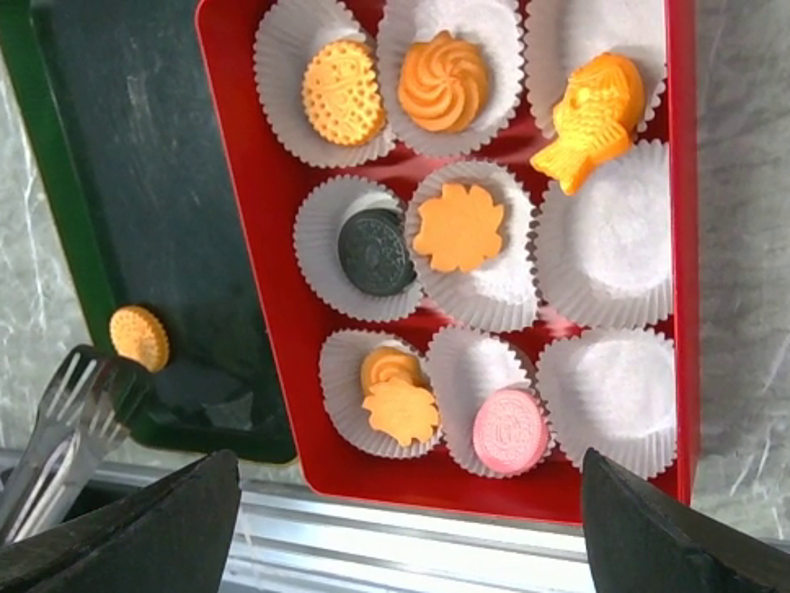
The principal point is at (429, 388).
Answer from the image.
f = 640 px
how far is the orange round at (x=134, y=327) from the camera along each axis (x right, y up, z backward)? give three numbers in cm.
(-20.5, 4.2, -44.5)
